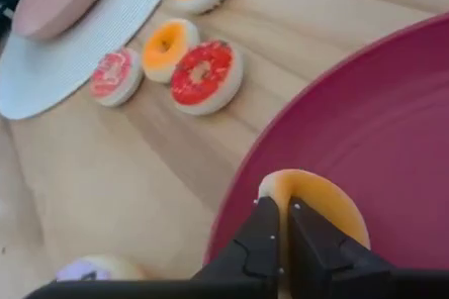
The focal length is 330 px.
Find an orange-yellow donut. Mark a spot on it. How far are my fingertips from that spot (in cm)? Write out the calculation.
Where the fingertips would meet: pixel (280, 213), depth ≈ 10.9 cm
Orange-yellow donut: pixel (173, 39), depth ≈ 22.6 cm
Ahead = object depth − fingertip depth = 22.6 − 10.9 = 11.7 cm
Right of the fingertips ≈ -6.2 cm
Down from the fingertips ≈ -9.9 cm
Total distance = √(ahead² + right² + down²) = √(11.7² + (-6.2)² + (-9.9)²) = 16.5 cm
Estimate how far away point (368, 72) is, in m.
0.133
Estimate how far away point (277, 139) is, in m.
0.147
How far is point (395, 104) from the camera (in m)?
0.132
